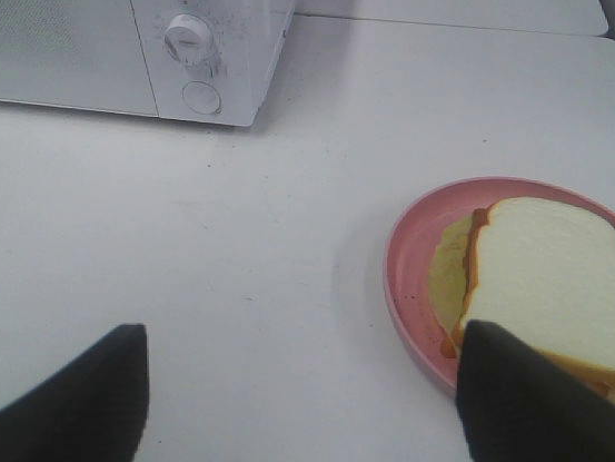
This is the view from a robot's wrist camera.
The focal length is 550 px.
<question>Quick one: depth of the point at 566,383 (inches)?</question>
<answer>3.6</answer>
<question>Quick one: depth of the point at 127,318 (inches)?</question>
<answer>16.0</answer>
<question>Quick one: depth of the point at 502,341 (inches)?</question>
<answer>4.2</answer>
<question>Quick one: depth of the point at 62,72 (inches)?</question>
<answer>20.2</answer>
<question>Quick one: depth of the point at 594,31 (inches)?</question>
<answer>26.4</answer>
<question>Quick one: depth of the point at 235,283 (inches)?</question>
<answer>16.8</answer>
